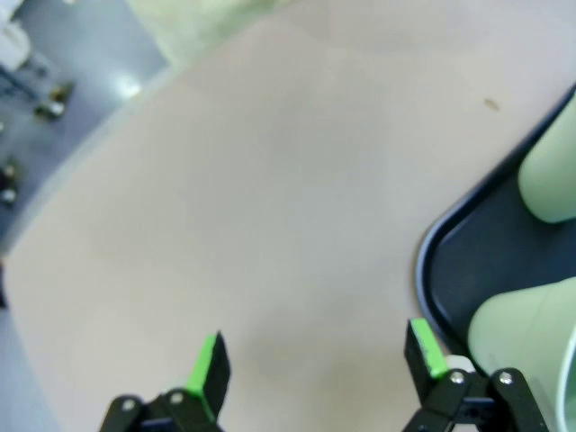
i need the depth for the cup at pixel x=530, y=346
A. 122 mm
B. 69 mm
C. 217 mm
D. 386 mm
A
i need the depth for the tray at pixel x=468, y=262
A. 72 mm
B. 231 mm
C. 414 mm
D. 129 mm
B
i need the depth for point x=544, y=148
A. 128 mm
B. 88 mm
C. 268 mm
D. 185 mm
D
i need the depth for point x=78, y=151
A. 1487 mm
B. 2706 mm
A
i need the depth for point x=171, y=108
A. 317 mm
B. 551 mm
A
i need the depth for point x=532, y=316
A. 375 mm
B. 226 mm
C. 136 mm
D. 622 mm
C
